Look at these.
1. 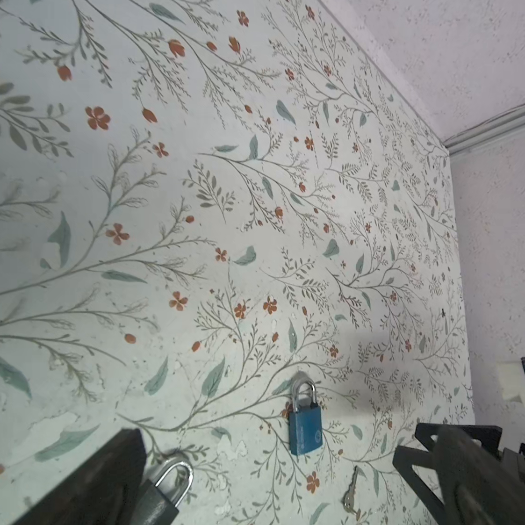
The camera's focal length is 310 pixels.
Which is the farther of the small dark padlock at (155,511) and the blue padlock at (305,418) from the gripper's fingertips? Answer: blue padlock
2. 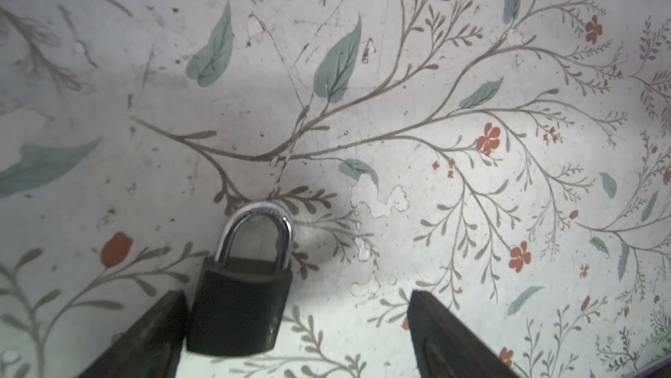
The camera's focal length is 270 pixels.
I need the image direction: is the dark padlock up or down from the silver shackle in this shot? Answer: down
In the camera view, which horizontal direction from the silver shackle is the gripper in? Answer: right
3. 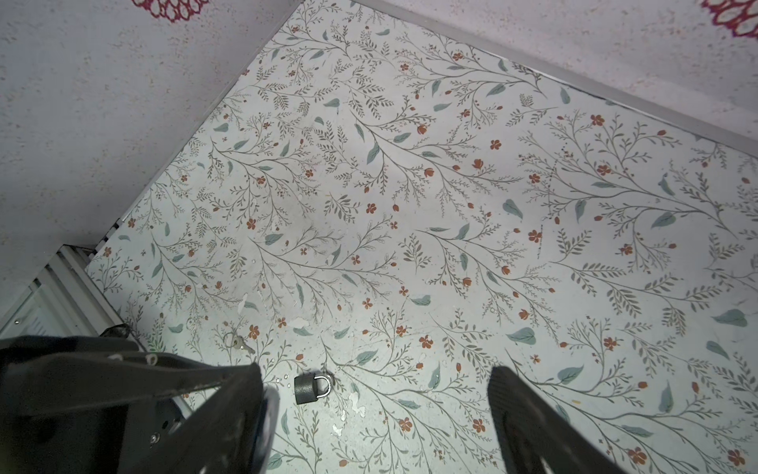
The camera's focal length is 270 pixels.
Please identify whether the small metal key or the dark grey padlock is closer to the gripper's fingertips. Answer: dark grey padlock
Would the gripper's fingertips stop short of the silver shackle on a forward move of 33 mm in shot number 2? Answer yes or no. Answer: No.
